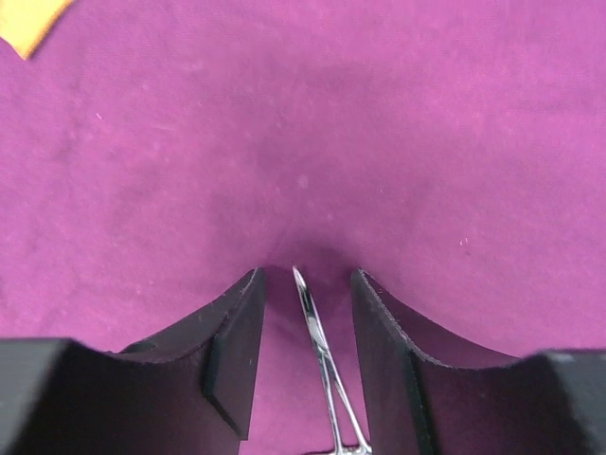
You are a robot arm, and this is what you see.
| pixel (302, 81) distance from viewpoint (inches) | 5.1 |
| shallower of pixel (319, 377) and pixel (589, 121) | pixel (589, 121) |
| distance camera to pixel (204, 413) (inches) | 2.6 |
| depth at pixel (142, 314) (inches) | 6.3 |
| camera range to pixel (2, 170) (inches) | 5.6 |
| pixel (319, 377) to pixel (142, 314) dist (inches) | 3.2 |
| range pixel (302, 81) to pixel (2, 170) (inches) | 4.8 |
